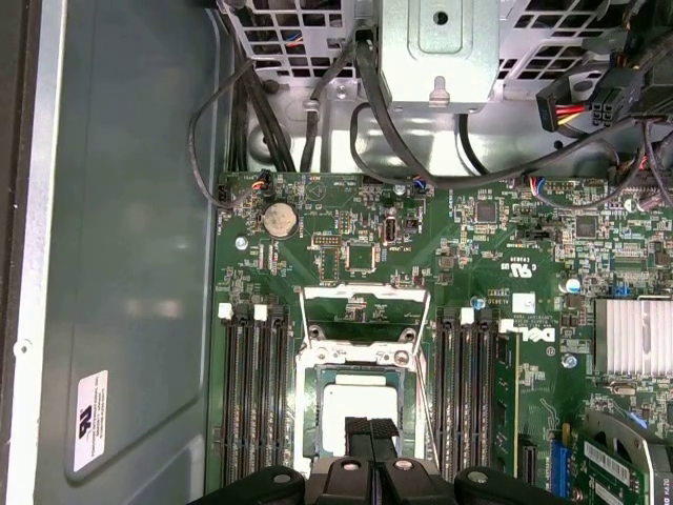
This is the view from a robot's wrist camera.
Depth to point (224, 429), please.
~9.6 inches
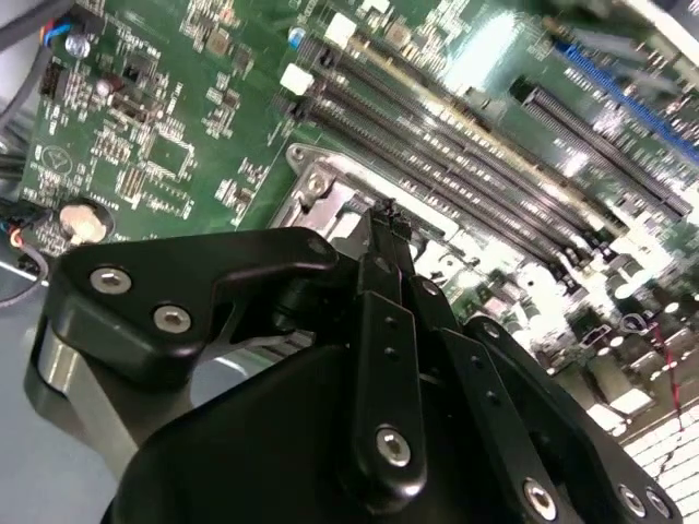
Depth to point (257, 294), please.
~3.9 inches
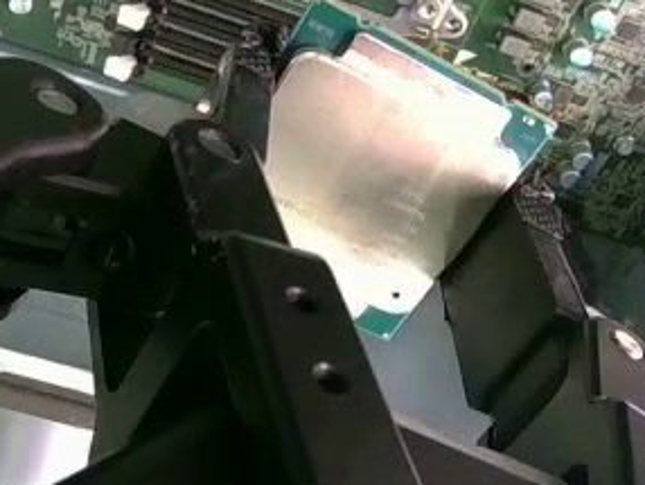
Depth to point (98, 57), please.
~12.8 inches
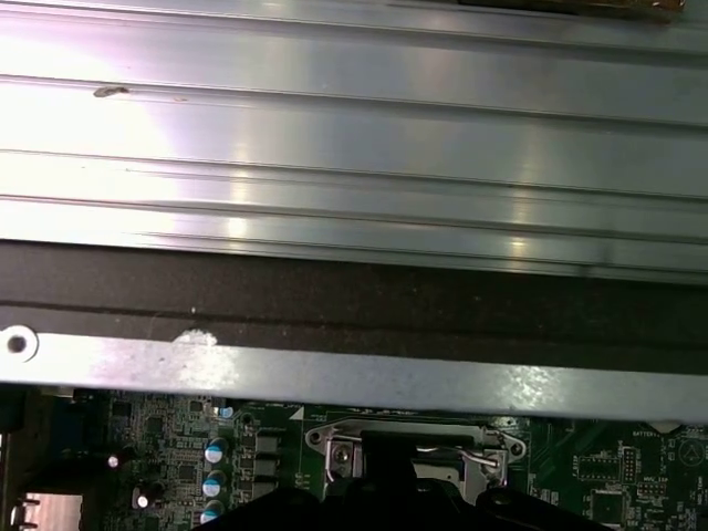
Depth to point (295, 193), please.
~9.4 inches
